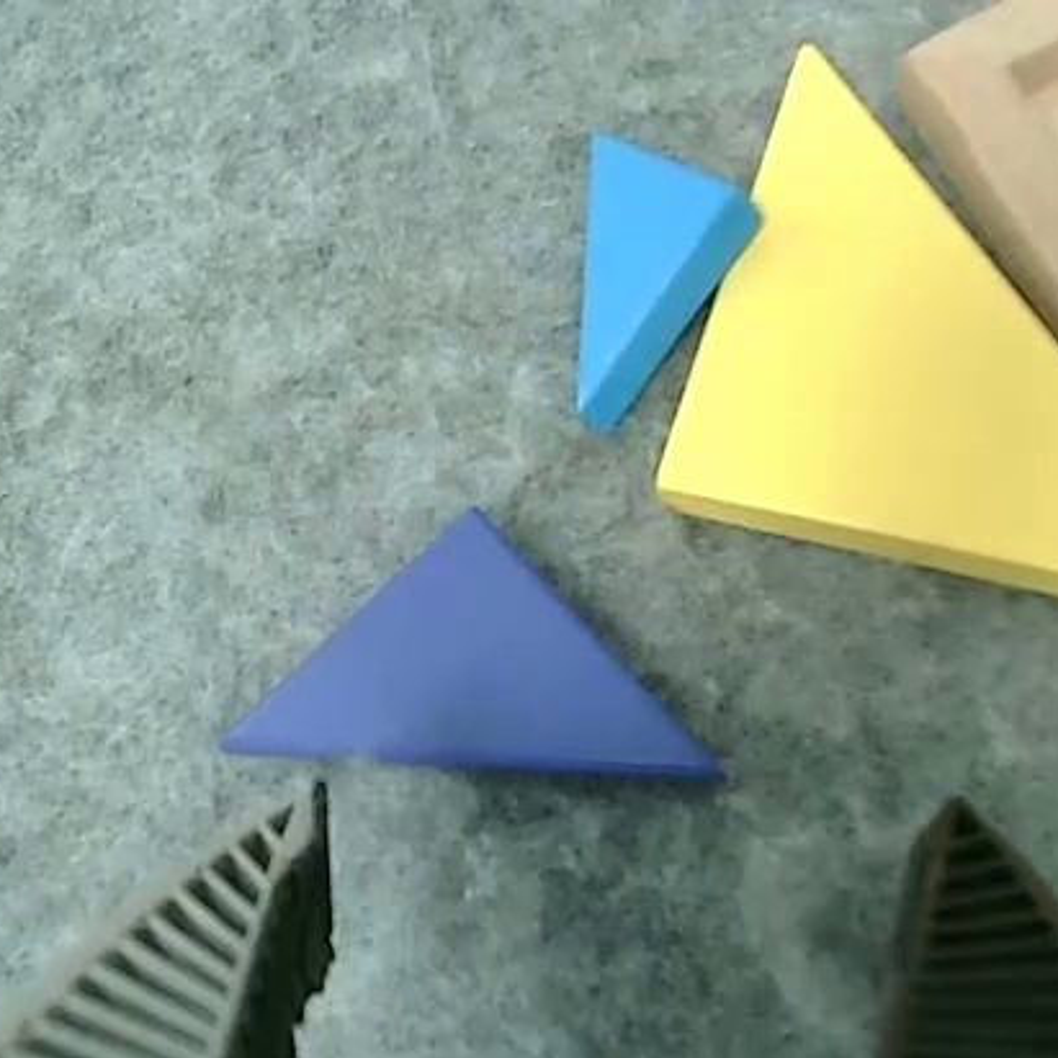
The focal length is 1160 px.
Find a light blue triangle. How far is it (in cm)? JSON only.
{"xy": [647, 256], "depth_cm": 15.8}
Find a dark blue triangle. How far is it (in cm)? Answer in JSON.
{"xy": [472, 675], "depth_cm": 14.8}
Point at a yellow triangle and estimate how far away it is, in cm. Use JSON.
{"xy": [917, 410], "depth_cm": 14.4}
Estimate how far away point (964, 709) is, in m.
0.140
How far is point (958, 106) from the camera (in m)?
0.154
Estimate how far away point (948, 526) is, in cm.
14.0
